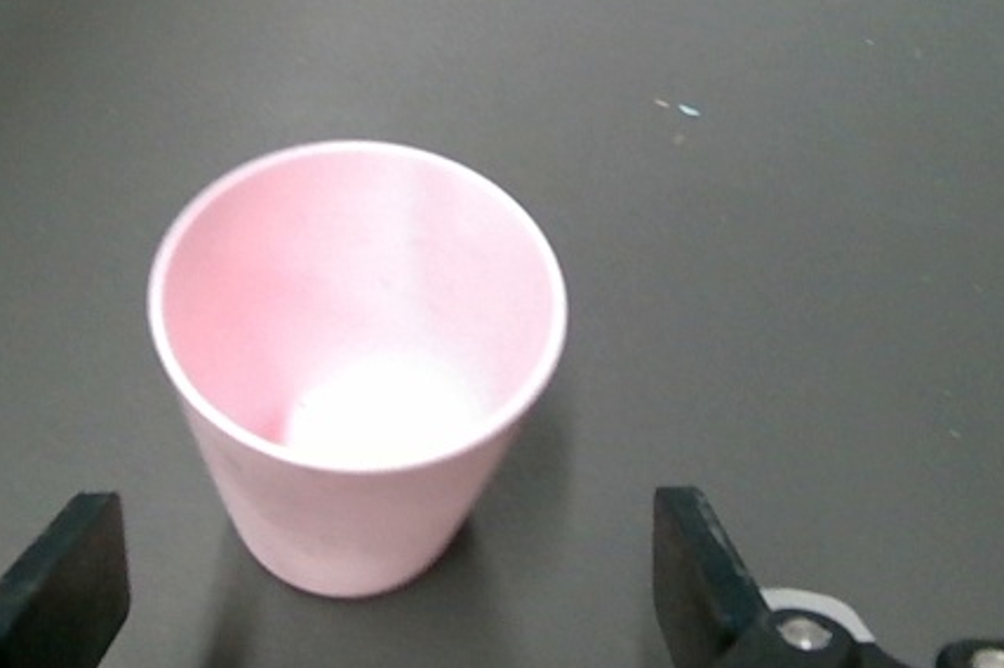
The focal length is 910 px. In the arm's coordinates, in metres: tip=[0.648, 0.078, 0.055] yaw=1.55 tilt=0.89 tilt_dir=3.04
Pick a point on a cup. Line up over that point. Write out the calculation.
Cup: pixel (358, 297)
Spot straight below the gripper: (394, 552)
Gap right in the image: about -0.010 m
Gap up in the image: about 0.067 m
Image right, in the arm's axes = (cos(yaw), sin(yaw)) = (cos(1.55), sin(1.55)) = (0.021, 1.000)
Image up, in the arm's axes = (-sin(yaw), cos(yaw)) = (-1.000, 0.021)
Move = gap right * image right + gap up * image up = -0.010 * (0.021, 1.000) + 0.067 * (-1.000, 0.021) = (-0.067, -0.009) m
Goal = tip + move = (0.648, 0.078) + (-0.067, -0.009) = (0.581, 0.069) m
Distance to move = sqrt((-0.067)^2 + (-0.009)^2) = 0.068 m
Lined up before the move (within 0.02 m)? 0.068 >= 0.02, so no
